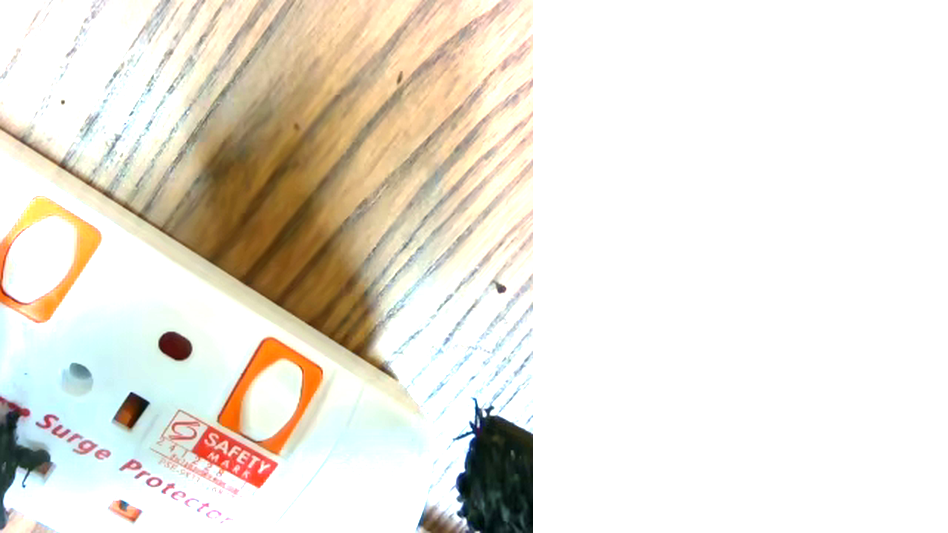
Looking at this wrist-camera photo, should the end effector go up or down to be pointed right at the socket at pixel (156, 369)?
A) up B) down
A) up
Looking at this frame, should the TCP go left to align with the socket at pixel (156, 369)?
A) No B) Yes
B) Yes
